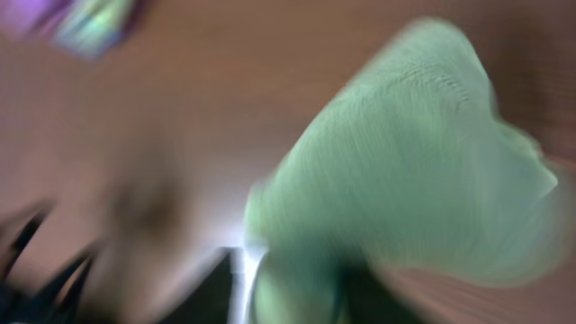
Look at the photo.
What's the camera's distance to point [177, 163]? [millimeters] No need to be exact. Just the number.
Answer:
425
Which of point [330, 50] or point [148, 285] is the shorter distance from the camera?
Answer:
point [330, 50]
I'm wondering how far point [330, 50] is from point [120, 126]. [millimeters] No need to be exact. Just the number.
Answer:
344
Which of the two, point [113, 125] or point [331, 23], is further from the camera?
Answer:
point [113, 125]
